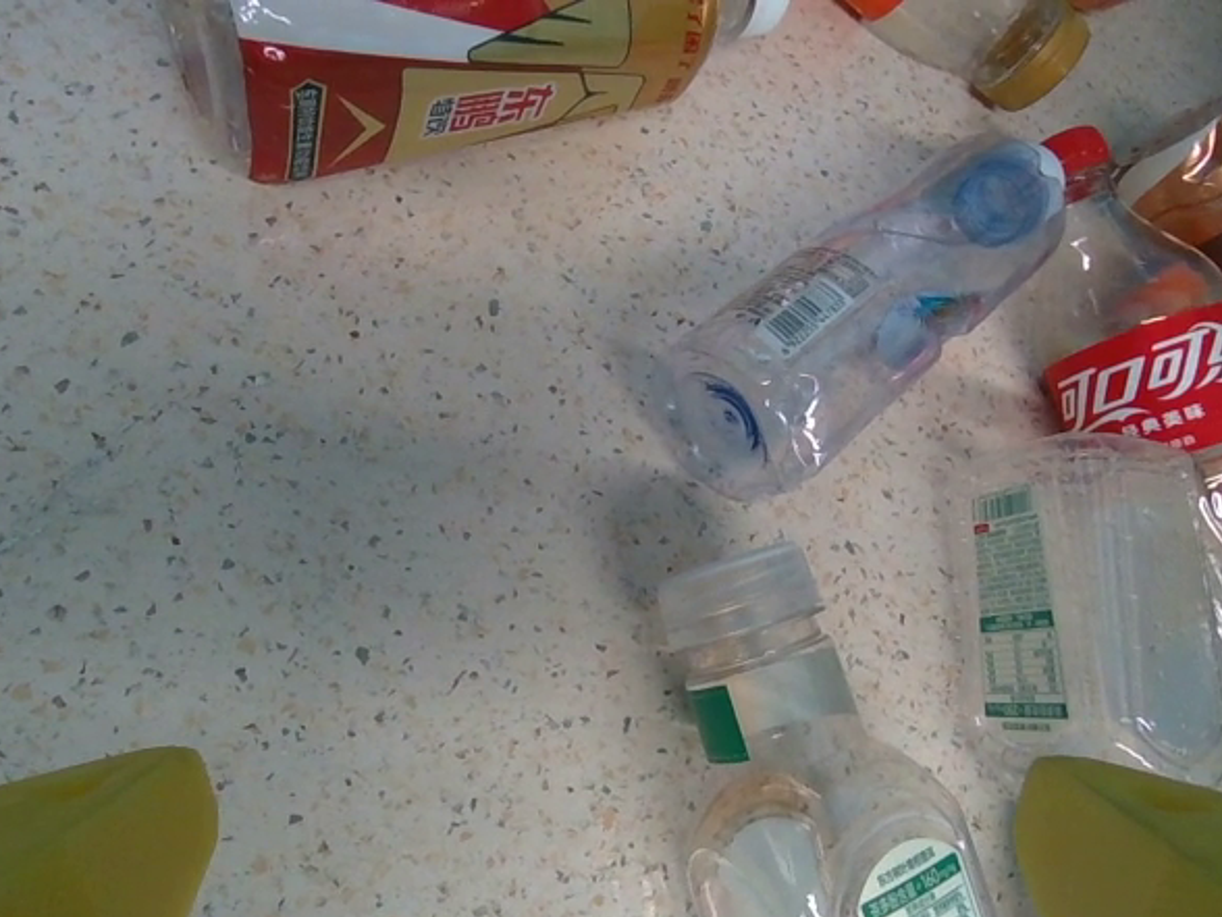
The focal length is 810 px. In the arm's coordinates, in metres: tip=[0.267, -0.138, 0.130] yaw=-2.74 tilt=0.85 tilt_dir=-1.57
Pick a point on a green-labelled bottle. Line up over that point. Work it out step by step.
Green-labelled bottle: pixel (811, 830)
Where the gripper would land: (416, 763)
Gap right in the image ≈ 0.077 m
Gap up in the image ≈ -0.013 m
Image right, in the arm's axes = (cos(yaw), sin(yaw)) = (cos(-2.74), sin(-2.74)) = (-0.920, -0.391)
Image up, in the arm's axes = (-sin(yaw), cos(yaw)) = (0.391, -0.920)
Move = gap right × image right + gap up × image up = 0.077 × (-0.920, -0.391) + (-0.013) × (0.391, -0.920) = (-0.076, -0.018) m
Target = tip + move = (0.267, -0.138) + (-0.076, -0.018) = (0.191, -0.156) m
Distance to move = √((-0.076)² + (-0.018)²) = 0.078 m
Already lined up (within 0.02 m)? 0.078 ≥ 0.02, so no
